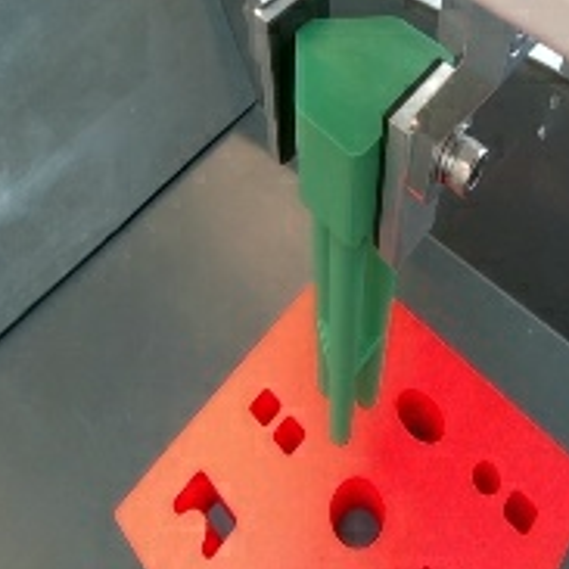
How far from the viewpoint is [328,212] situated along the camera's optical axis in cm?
13.1

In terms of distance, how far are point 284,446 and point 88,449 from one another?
171mm

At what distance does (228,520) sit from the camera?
359mm

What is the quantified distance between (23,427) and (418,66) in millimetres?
425

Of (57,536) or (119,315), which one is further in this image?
(119,315)

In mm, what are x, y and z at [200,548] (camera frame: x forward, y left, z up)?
(315, 53, -127)

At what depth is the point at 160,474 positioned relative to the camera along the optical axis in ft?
1.123

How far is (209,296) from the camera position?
470 mm

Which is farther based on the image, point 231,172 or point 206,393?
point 231,172

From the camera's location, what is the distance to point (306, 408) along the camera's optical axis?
1.147ft

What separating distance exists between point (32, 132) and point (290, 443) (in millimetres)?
347

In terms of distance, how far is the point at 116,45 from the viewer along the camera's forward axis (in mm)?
527

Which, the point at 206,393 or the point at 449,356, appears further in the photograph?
the point at 206,393

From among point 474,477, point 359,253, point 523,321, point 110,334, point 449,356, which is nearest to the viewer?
point 359,253

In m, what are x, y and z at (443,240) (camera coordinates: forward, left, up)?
(0.457, -0.153, 0.031)

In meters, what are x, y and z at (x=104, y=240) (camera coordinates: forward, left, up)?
(0.518, 0.186, 0.034)

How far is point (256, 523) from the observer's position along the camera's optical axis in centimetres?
31.7

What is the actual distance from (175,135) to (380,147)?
1.537 ft

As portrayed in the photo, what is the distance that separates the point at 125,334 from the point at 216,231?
4.60 inches

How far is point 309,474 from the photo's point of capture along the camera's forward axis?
0.328 meters

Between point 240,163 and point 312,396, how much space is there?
26.4 centimetres

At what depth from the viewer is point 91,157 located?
0.512m

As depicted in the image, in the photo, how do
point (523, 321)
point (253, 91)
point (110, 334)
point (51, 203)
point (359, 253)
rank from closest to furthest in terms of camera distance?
point (359, 253) < point (523, 321) < point (110, 334) < point (51, 203) < point (253, 91)
